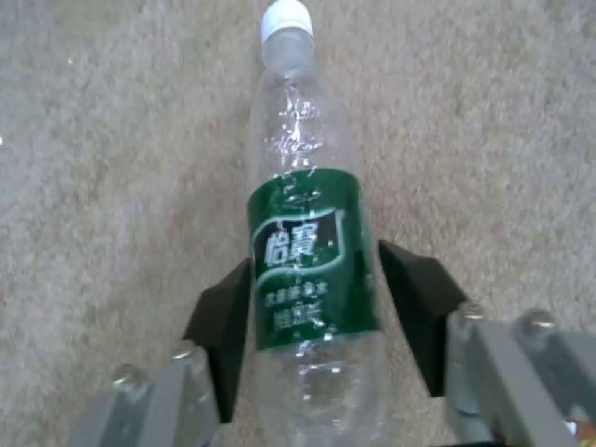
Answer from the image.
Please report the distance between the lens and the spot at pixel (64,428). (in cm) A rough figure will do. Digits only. 16
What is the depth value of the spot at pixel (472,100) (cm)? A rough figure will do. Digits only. 20
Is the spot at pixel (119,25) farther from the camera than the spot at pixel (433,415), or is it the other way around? spot at pixel (119,25)
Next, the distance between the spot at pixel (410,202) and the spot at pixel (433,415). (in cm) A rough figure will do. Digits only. 9
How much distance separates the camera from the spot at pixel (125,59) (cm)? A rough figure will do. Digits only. 20
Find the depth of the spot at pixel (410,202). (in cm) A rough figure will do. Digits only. 19
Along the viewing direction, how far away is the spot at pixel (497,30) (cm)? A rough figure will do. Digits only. 21
